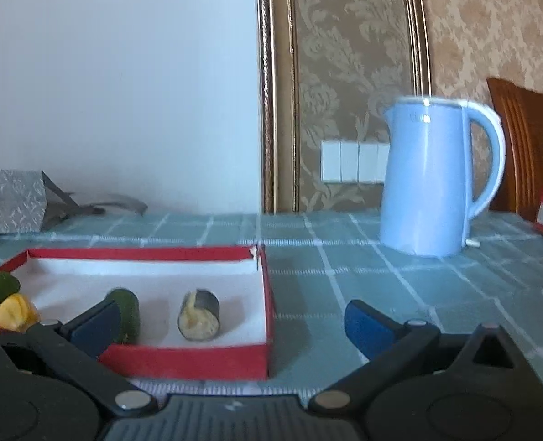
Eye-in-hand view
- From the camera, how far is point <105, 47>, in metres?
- 0.732 m.
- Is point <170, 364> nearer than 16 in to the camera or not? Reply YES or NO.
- YES
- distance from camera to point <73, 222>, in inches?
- It's about 23.7 in away.
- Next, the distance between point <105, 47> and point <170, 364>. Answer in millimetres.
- They're about 840 mm apart.
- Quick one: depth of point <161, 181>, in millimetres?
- Maybe 834 mm.
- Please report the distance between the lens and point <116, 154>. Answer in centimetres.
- The camera is 80.7 cm from point <116, 154>.
